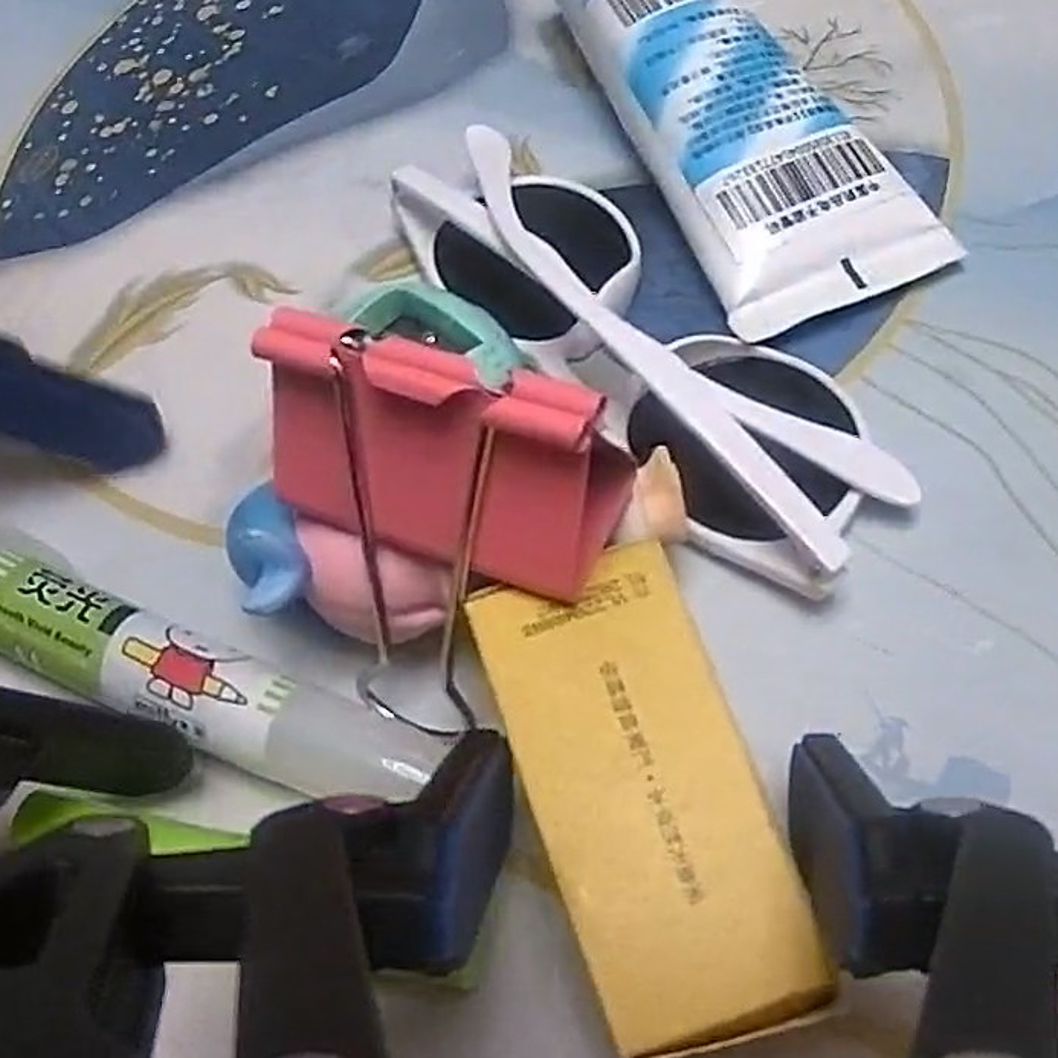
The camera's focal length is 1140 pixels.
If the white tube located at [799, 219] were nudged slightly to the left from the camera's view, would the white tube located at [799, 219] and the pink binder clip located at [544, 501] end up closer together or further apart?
closer together
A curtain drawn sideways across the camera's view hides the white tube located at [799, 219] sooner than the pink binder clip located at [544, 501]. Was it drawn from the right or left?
right
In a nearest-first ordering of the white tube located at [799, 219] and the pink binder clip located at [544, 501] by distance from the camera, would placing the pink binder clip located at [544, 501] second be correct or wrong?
wrong
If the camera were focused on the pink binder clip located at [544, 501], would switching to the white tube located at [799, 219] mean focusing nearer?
no
